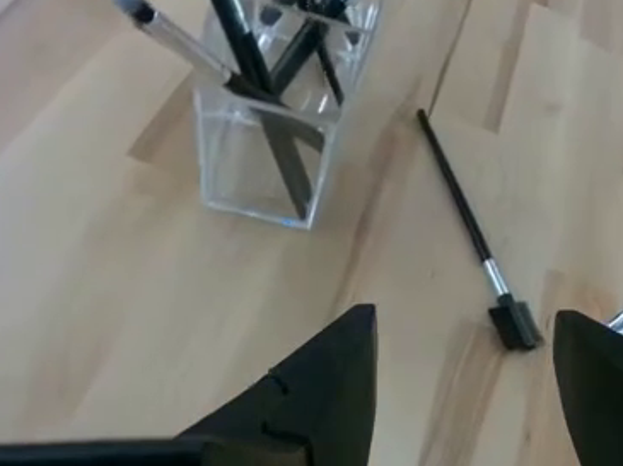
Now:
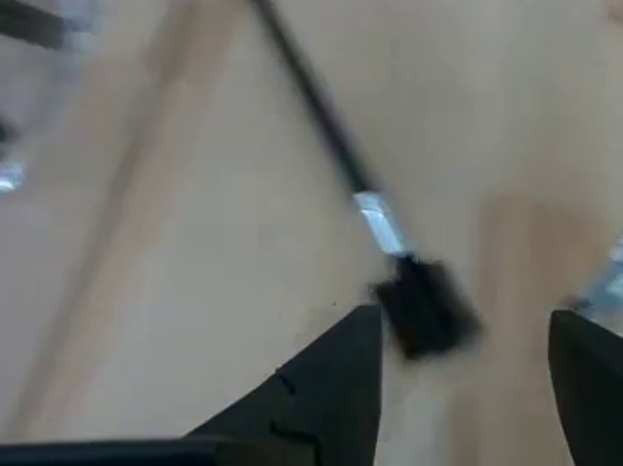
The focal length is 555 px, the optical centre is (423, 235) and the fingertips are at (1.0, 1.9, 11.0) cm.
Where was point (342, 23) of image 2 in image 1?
[474, 156]
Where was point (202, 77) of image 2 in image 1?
[399, 178]
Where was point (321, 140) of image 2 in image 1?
[463, 225]
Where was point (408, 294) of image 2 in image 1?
[507, 315]
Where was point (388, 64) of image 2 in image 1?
[499, 184]
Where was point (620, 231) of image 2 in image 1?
[621, 302]
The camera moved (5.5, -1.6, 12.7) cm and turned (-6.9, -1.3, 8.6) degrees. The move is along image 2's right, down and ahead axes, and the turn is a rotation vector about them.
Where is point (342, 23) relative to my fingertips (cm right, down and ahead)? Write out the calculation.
Same point in image 1: (474, 156)
Lens distortion: small
With the camera's turn undone = (474, 156) rotated by (6.9, 1.3, -8.6) degrees = (470, 78)
Parallax in x = 470 − 342 = 128 px
Pixels from centre = 470 − 423 = 47 px
Depth = (focal length × move right − pixels from centre × move ahead) / parallax = (555 × 5.5 − 47 × 12.7) / 128 = (3052.5 − 596.9) / 128 = 2455.6 / 128 = 19.2 cm
Right of the camera = (x − centre x) × depth / focal length = (342 − 423) × 19.2 / 555 = -2.8 cm
Down from the camera = (y − centre y) × depth / focal length = (23 − 235) × 19.2 / 555 = -7.3 cm
From the fingertips = (right, down, depth) − fingertips = (-2.8, -7.3, 19.2) − (1.0, 1.9, 11.0) = (-3.8, -9.2, 8.2) cm
If I closed now, would that point be between the fingertips? no
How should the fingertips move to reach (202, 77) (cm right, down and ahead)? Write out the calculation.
Same point in image 1: (399, 178)
Lens distortion: small
With the camera's turn undone = (399, 178) rotated by (6.9, 1.3, -8.6) degrees = (398, 113)
Parallax in x = 398 − 202 = 196 px
Pixels from centre = 398 − 423 = -25 px
Depth = (focal length × move right − pixels from centre × move ahead) / parallax = (555 × 5.5 − (-25) × 12.7) / 196 = (3052.5 − (-317.5)) / 196 = 3370 / 196 = 17.2 cm
Right of the camera = (x − centre x) × depth / focal length = (202 − 423) × 17.2 / 555 = -6.8 cm
Down from the camera = (y − centre y) × depth / focal length = (77 − 235) × 17.2 / 555 = -4.9 cm
From the fingertips = (right, down, depth) − fingertips = (-6.8, -4.9, 17.2) − (1.0, 1.9, 11.0) = (-7.8, -6.8, 6.2) cm
If I closed now, would that point be between the fingertips? no
